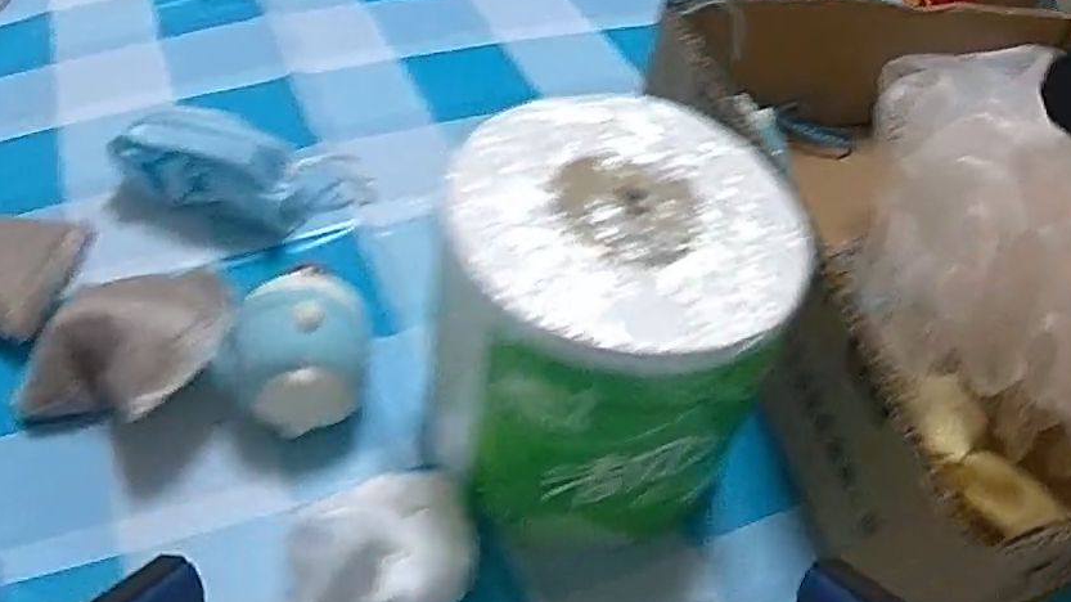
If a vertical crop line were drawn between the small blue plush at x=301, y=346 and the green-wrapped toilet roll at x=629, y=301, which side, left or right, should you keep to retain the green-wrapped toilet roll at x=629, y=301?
right
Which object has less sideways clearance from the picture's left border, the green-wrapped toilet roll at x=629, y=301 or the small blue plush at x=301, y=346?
the small blue plush
